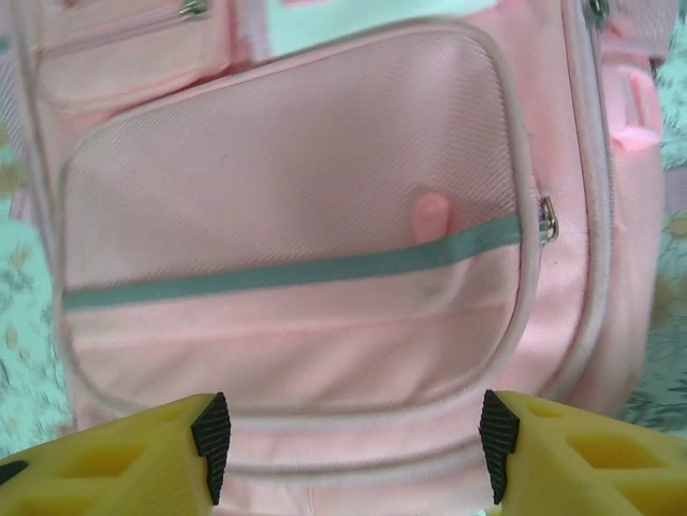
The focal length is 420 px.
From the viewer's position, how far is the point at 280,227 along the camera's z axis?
191 millimetres

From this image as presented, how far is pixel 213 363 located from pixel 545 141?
0.17 meters

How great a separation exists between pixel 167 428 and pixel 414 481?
13.6cm

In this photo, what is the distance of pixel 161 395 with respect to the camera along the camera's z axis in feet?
0.64

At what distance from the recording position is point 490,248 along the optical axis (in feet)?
0.54

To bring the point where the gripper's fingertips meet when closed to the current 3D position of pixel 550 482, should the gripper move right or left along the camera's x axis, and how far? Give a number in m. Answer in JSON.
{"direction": "right", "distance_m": 0.030}

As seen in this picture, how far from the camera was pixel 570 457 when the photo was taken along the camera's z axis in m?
0.06

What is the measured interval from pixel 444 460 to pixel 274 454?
7.3 cm

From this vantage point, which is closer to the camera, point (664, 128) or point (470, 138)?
point (470, 138)

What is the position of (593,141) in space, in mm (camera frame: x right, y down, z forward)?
(99, -47, 168)

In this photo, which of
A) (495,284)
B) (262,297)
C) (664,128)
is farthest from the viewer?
(664,128)

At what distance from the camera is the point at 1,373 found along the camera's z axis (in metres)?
0.33

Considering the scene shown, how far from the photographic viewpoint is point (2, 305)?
33.4cm

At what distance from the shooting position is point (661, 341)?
248 millimetres

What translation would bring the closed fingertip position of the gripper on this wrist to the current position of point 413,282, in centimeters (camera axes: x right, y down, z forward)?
(2.5, -2.5, 7.6)

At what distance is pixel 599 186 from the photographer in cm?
16.6

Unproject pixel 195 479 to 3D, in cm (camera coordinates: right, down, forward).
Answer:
(-2.8, 4.1, 7.7)

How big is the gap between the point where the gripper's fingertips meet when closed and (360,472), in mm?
101

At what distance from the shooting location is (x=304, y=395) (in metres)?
0.18

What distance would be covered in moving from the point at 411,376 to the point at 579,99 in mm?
132

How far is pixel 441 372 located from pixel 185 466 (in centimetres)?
11.3

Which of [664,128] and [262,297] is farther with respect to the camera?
[664,128]

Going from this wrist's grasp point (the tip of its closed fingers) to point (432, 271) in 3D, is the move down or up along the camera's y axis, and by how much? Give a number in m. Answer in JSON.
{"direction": "up", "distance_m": 0.029}

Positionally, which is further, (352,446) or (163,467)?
(352,446)

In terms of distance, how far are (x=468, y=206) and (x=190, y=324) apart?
13.6 centimetres

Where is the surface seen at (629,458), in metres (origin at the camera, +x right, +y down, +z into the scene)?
(0.046, 0.032, 0.067)

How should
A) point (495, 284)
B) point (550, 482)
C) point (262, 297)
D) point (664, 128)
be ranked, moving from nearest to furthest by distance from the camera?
1. point (550, 482)
2. point (495, 284)
3. point (262, 297)
4. point (664, 128)
